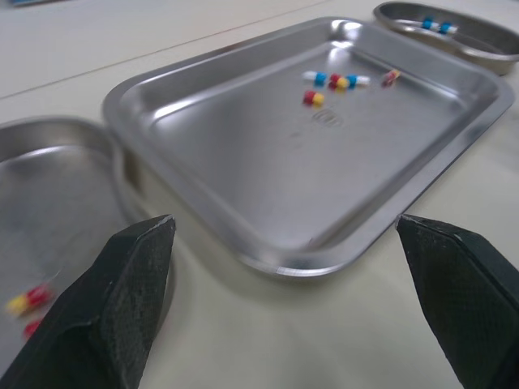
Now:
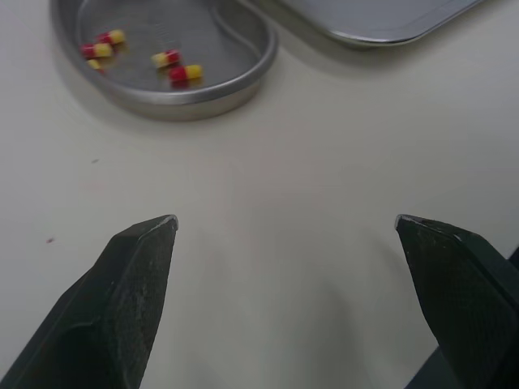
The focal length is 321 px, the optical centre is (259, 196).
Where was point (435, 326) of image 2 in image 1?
on the gripper
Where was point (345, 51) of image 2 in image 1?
[263, 281]
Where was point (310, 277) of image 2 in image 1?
out of view
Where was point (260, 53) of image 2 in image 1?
hidden
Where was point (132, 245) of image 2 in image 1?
on the gripper
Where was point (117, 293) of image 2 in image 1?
on the gripper
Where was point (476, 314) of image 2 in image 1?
on the gripper
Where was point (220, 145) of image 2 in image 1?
out of view
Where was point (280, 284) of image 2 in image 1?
out of view
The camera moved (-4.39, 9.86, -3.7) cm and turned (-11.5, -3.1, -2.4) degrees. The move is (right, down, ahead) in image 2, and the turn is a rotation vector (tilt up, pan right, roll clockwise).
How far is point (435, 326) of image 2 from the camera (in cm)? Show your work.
In image 1: it moves with the camera, so can't triangulate
Estimated depth ≈ 8.0 cm
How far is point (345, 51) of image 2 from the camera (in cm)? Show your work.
In image 1: (263, 281)
Lens distortion: small
Corrected for the turn = (263, 281) rotated by (11.5, 3.1, 2.4) degrees = (278, 215)
Disparity in y = 215 - 51 = 164 px
Pixels from centre = 215 - 196 = 19 px
Depth = (focal length * move down - pixels from centre * move ahead) / disparity = (321 * 9.86 - 19 * (-3.7)) / 164 = (3165.06 - (-70.3)) / 164 = 3235.36 / 164 = 19.7 cm
